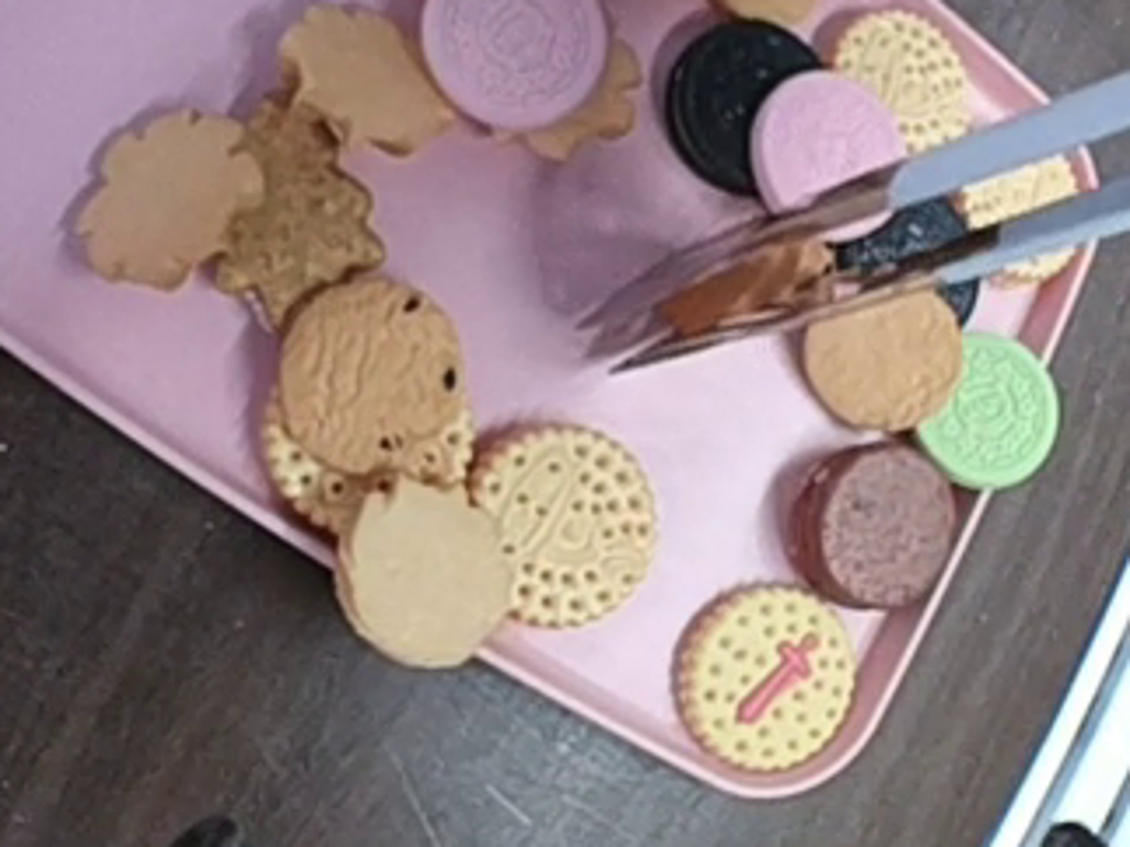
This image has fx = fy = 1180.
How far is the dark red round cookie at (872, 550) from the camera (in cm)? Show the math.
Real size ~ 4.1 cm
Opposite edges: (872, 446), (872, 607)
Size in the image = 607 - 446 = 161 px
Depth = focal length * real size / size in the image = 1180 * 4.1 / 161 = 30.0 cm
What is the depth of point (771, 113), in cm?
29.4
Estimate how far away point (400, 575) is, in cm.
23.7
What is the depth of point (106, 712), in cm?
23.8
